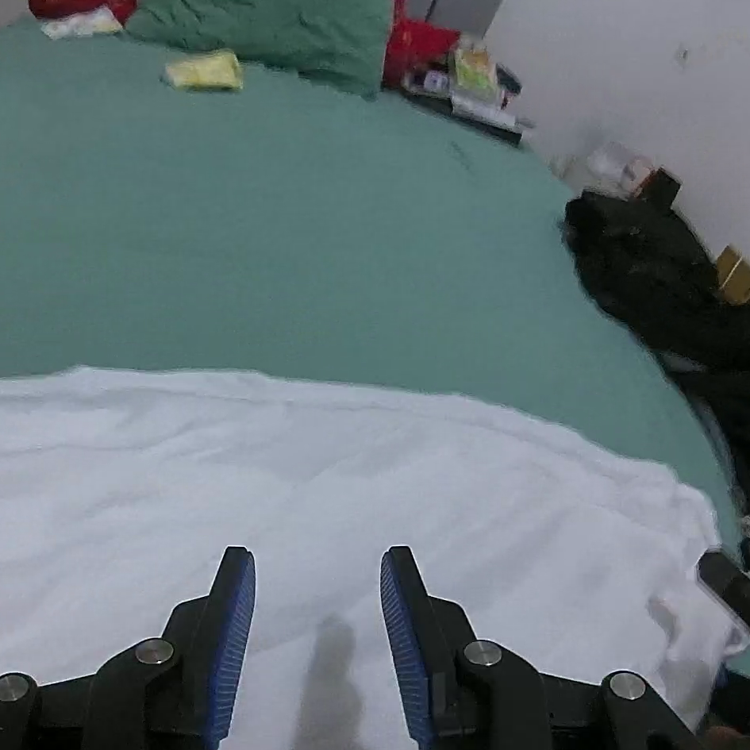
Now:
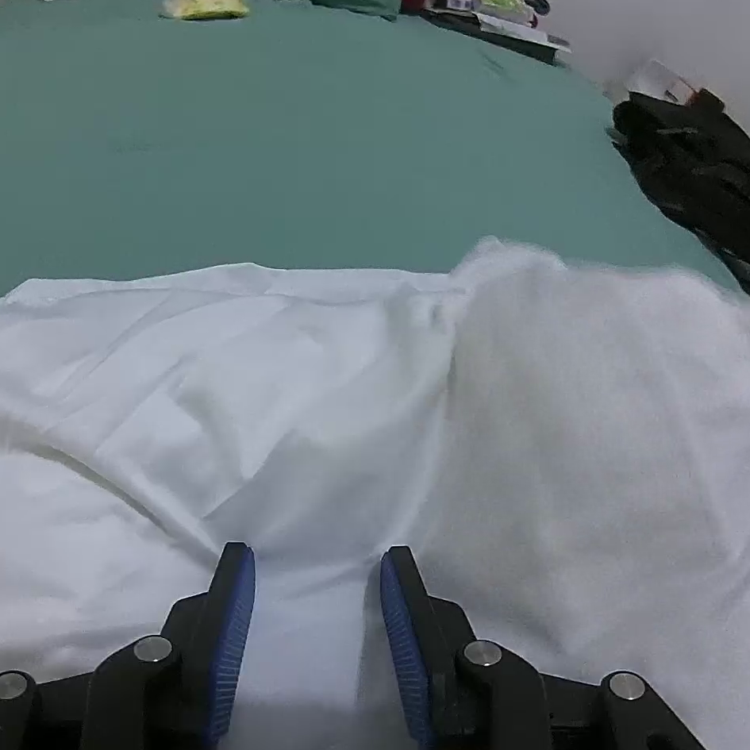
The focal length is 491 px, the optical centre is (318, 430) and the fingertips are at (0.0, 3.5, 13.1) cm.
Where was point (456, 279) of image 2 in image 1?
[429, 395]
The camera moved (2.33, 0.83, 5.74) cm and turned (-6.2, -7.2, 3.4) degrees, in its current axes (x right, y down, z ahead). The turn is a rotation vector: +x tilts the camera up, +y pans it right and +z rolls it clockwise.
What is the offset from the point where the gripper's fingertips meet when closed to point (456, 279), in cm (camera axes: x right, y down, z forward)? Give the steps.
Same point in image 1: (429, 395)
Lens distortion: too large to triangulate
Estimated depth ≈ 19.5 cm
Right of the camera ≈ 5.8 cm
Down from the camera ≈ -6.4 cm
From the fingertips = (right, down, depth) - fingertips = (5.8, -6.4, 19.5) - (0.0, 3.5, 13.1) = (5.8, -9.9, 6.4) cm
If I closed now, would that point be between the fingertips? no
